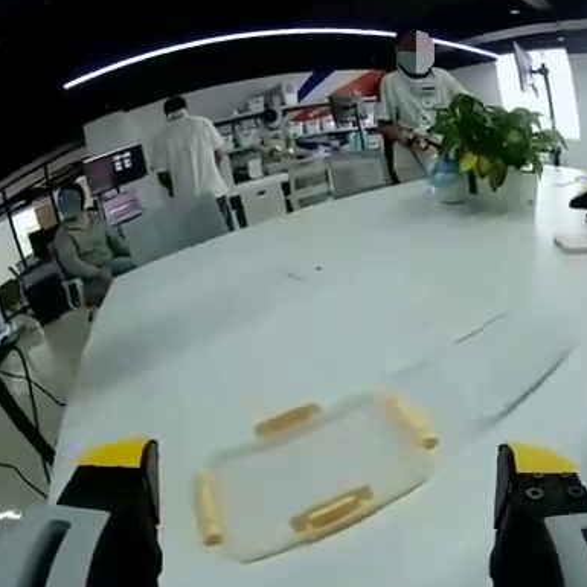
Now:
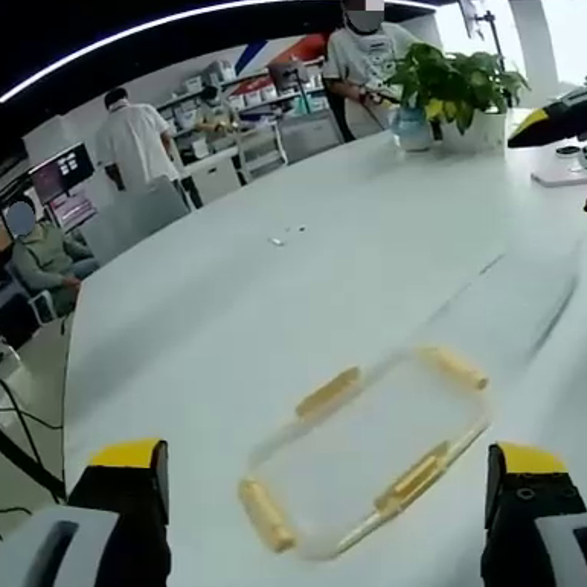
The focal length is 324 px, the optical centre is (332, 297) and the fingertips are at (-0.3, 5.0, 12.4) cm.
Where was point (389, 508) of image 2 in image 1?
[307, 532]
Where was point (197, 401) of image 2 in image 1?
[184, 405]
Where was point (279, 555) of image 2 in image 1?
[207, 548]
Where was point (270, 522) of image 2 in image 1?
[207, 517]
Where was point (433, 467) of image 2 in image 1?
[353, 507]
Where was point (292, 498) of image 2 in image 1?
[232, 502]
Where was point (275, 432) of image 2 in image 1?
[235, 444]
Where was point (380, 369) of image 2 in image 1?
[342, 410]
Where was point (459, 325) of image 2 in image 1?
[431, 381]
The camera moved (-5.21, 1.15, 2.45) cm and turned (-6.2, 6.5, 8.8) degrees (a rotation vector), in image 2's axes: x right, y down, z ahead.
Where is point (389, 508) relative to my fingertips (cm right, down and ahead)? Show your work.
Match in image 1: (307, 532)
Lens distortion: too large to triangulate
Depth ≈ 16.8 cm
Right of the camera ≈ 3.6 cm
Down from the camera ≈ 13.2 cm
From the fingertips = (right, down, depth) - fingertips = (3.6, 13.2, 16.8) - (-0.3, 5.0, 12.4) = (3.9, 8.2, 4.4) cm
Would the fingertips close on that exact spot? no
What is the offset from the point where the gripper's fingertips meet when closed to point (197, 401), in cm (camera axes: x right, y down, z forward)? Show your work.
Match in image 1: (184, 405)
Lens distortion: too large to triangulate
Depth ≈ 30.3 cm
Right of the camera ≈ -14.0 cm
Down from the camera ≈ 10.9 cm
From the fingertips = (right, down, depth) - fingertips = (-14.0, 10.9, 30.3) - (-0.3, 5.0, 12.4) = (-13.7, 5.9, 17.9) cm
Would the fingertips close on that exact spot? no
